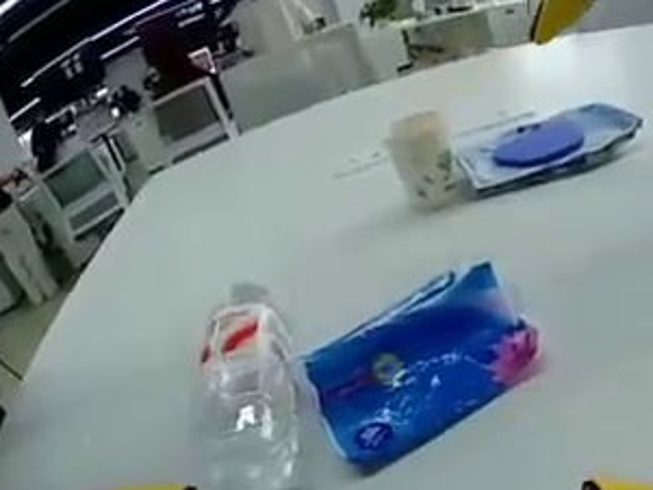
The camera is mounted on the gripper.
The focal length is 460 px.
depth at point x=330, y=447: 0.246 meters
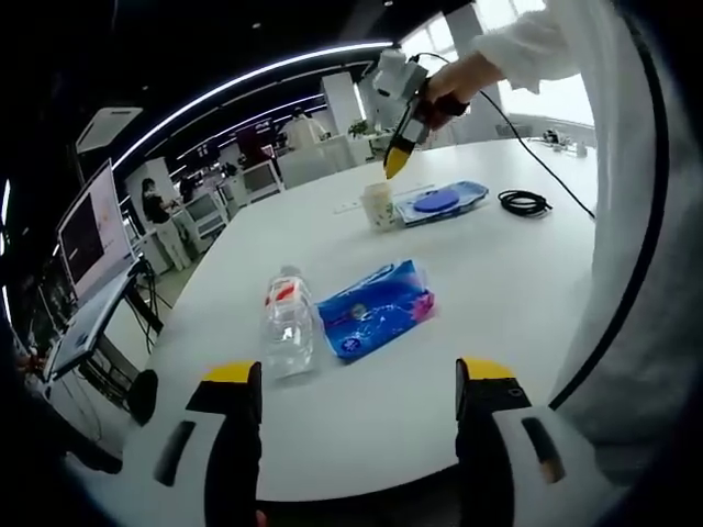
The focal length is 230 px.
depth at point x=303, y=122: 2.413 meters
